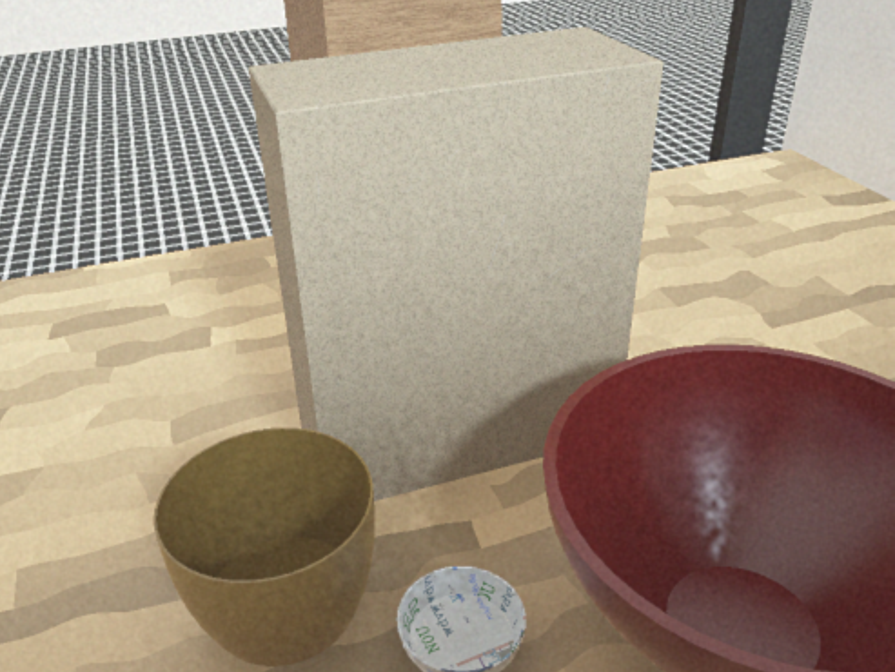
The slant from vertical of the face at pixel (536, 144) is 0°.
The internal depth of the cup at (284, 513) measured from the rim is 6 cm.
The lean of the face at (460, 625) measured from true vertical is 90°.
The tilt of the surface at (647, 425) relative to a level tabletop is 63°.
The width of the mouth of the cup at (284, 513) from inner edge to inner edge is 9 cm.
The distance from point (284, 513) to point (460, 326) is 12 cm.
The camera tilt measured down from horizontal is 33°.
